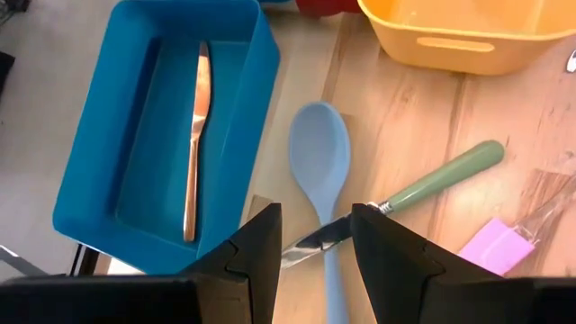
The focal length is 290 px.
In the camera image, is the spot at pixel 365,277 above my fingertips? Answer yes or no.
No.
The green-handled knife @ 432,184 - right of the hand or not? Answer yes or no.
Yes
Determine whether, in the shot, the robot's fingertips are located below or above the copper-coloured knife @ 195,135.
The robot's fingertips appear below the copper-coloured knife @ 195,135 in the shot.
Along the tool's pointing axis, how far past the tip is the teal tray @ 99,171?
Roughly 20.7 centimetres.
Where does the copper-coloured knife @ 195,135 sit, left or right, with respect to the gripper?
Left for the copper-coloured knife @ 195,135.
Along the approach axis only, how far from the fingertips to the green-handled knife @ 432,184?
Roughly 12.1 centimetres.
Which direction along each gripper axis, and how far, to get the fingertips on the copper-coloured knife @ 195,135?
The fingertips will meet the copper-coloured knife @ 195,135 after a gripper-frame move of 11.5 centimetres to the left, 2.4 centimetres down and 21.6 centimetres forward.
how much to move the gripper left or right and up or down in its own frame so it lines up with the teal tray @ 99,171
The alignment correction needed for the teal tray @ 99,171 in the end effector's frame is 22.7 centimetres to the left and 6.3 centimetres down.
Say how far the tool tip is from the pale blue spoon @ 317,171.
I'd put it at 15.4 centimetres.
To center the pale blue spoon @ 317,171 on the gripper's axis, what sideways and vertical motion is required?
In the gripper frame, pointing the fingers straight at the pale blue spoon @ 317,171 calls for a shift of 1.3 centimetres to the right and 4.0 centimetres down.
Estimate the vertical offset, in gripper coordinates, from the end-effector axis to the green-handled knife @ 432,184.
The TCP, moving up or down in the end effector's frame to center on the green-handled knife @ 432,184, needs to go 4.0 centimetres down.
